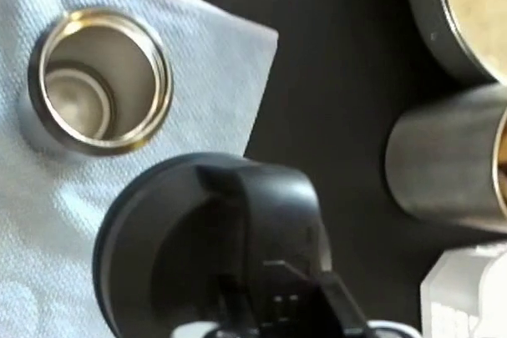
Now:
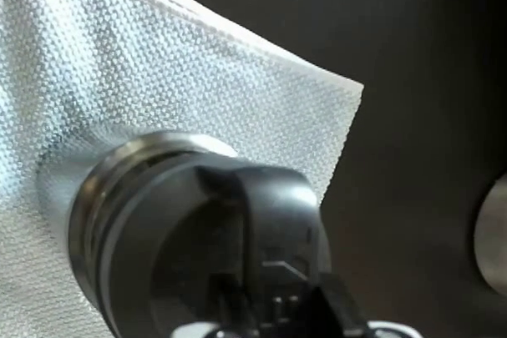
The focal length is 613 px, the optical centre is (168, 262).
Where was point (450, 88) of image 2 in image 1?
[352, 38]
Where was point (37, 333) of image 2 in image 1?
[20, 235]
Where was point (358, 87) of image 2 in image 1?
[274, 35]
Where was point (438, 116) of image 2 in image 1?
[344, 60]
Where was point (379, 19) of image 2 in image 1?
out of view
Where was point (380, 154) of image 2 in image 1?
[298, 91]
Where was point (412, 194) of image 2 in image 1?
[327, 125]
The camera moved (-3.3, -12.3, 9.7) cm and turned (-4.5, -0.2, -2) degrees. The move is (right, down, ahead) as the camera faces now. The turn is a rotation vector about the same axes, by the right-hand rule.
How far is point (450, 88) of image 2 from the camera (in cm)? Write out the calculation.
Match in image 1: (352, 38)
Lens distortion: small
Without the rotation = (352, 38) rotated by (4.5, 0.2, 2) degrees = (369, -12)
Disparity in y = -12 − 88 = -100 px
Pixels from centre = -12 − 262 = -274 px
Depth = (focal length × move down − pixels from centre × move ahead) / disparity = (613 × (-12.3) − (-274) × 9.7) / (-100) = (-7539.9 − (-2657.8)) / (-100) = -4882.1 / (-100) = 48.8 cm
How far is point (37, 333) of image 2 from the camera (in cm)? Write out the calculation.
Match in image 1: (20, 235)
Lens distortion: small
Without the rotation = (20, 235) rotated by (4.5, 0.2, 2) degrees = (23, 181)
Disparity in y = 181 − 333 = -152 px
Pixels from centre = 181 − 262 = -81 px
Depth = (focal length × move down − pixels from centre × move ahead) / disparity = (613 × (-12.3) − (-81) × 9.7) / (-152) = (-7539.9 − (-785.7)) / (-152) = -6754.2 / (-152) = 44.4 cm
